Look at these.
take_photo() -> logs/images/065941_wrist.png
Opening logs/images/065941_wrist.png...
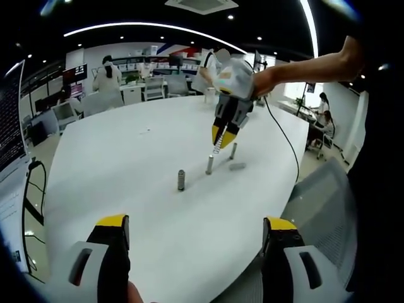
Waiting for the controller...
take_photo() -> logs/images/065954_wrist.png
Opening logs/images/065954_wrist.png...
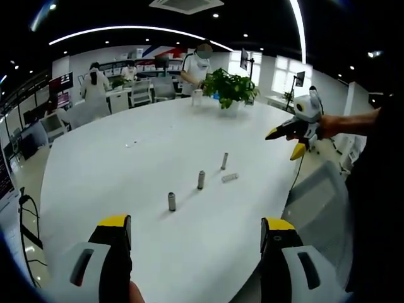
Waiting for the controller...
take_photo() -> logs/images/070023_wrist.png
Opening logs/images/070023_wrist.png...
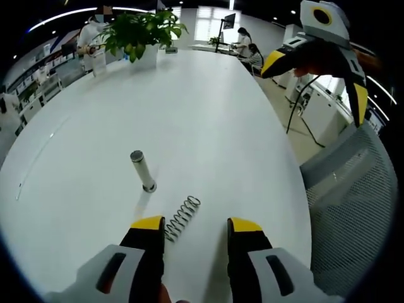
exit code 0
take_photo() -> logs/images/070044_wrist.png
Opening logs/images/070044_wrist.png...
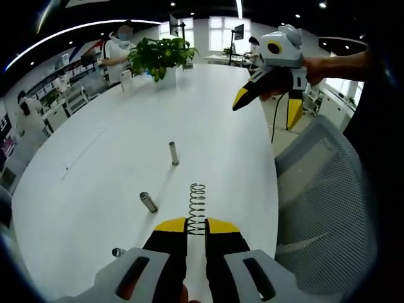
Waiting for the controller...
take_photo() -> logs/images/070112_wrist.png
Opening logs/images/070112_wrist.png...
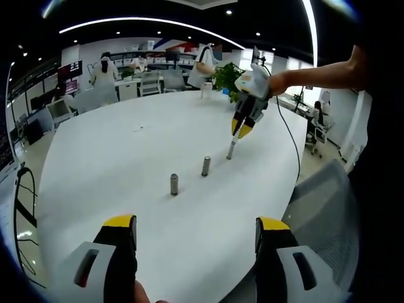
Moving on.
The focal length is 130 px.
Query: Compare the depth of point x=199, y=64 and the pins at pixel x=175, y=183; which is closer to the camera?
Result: the pins at pixel x=175, y=183
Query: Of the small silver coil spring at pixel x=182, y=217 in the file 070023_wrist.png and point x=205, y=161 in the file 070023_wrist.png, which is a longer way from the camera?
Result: point x=205, y=161 in the file 070023_wrist.png
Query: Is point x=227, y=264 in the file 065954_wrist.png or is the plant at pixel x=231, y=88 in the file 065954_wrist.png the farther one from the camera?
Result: the plant at pixel x=231, y=88 in the file 065954_wrist.png
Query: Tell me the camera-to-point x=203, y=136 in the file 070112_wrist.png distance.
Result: 512 millimeters
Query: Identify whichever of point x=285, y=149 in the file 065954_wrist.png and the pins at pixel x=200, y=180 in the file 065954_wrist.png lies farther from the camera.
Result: point x=285, y=149 in the file 065954_wrist.png
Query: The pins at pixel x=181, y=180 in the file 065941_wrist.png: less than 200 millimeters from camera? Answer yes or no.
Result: no
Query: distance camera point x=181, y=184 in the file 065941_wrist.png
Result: 298 millimeters
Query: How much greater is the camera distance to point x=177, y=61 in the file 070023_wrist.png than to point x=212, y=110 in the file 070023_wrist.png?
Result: 363 millimeters
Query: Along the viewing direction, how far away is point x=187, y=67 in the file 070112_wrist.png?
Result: 4922 millimeters
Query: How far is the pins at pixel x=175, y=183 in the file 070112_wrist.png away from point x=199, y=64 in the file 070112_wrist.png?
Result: 1568 millimeters
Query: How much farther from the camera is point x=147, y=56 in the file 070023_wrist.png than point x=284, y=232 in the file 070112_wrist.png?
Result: 362 millimeters
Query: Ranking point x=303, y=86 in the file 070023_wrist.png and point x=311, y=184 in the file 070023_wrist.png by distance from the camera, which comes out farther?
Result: point x=303, y=86 in the file 070023_wrist.png
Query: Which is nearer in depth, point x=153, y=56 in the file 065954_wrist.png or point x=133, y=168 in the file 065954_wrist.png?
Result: point x=133, y=168 in the file 065954_wrist.png
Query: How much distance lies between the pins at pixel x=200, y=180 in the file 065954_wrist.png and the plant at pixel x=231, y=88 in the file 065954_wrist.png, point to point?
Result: 666 millimeters
